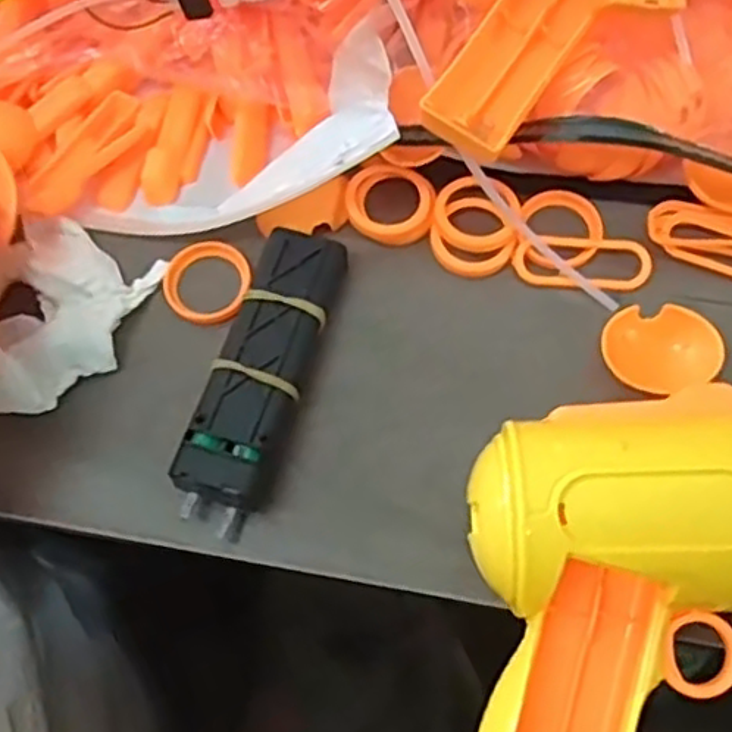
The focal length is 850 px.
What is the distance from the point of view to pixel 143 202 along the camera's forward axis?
36.5 centimetres

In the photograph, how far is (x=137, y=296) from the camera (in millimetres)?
343

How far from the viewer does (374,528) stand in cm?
31.3

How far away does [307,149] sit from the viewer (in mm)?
336

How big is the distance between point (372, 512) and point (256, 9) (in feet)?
0.704

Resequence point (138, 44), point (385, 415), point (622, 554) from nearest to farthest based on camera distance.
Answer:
point (622, 554) → point (385, 415) → point (138, 44)

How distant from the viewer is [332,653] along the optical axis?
48.2 cm

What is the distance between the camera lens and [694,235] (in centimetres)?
34.5

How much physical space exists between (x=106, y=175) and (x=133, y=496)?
5.51 inches

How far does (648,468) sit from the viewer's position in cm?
23.6

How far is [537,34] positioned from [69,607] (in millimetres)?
370

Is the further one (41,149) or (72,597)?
(72,597)

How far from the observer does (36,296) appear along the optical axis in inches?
13.25

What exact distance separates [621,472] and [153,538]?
0.172 metres

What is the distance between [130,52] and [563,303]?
0.702 ft

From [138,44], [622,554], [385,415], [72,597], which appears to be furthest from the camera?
[72,597]

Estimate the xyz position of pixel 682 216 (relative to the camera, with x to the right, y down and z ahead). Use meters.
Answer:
(0.130, -0.061, 0.346)

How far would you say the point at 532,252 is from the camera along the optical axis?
1.126ft

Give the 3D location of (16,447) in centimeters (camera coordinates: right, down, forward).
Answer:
(-13.3, 3.1, 32.5)

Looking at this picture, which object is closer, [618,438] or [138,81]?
[618,438]

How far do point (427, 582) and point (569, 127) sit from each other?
176 millimetres

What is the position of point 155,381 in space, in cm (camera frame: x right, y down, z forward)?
(-8.3, 0.6, 33.5)

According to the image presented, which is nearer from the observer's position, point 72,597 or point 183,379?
point 183,379
